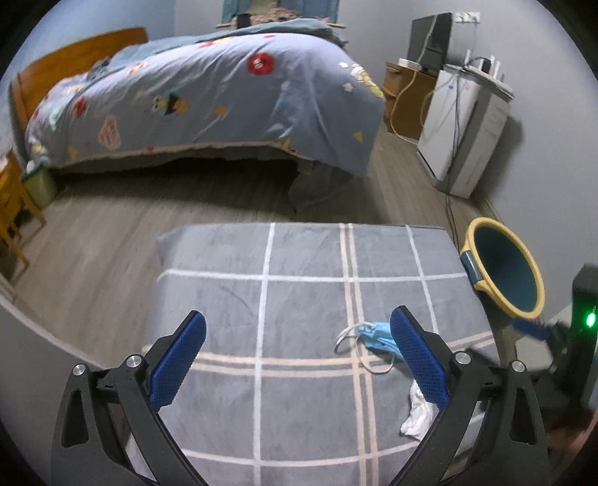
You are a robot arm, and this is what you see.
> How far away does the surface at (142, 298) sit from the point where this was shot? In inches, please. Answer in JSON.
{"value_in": 19.8}
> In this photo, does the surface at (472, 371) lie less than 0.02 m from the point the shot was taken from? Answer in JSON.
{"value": false}
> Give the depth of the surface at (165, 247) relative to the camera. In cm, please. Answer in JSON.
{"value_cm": 34.6}
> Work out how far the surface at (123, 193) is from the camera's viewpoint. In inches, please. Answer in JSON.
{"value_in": 30.1}
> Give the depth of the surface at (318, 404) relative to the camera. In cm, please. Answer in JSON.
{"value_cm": 21.6}
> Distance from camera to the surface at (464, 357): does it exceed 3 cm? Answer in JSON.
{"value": true}
